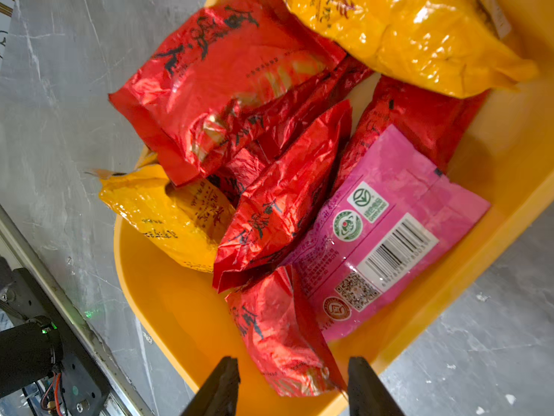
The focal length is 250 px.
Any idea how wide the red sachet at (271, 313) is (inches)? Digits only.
1.4
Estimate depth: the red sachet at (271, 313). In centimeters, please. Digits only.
11.1
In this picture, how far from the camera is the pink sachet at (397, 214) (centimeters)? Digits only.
11.3
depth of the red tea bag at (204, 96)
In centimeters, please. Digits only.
11.0
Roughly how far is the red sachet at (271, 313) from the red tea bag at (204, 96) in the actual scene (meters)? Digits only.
0.093
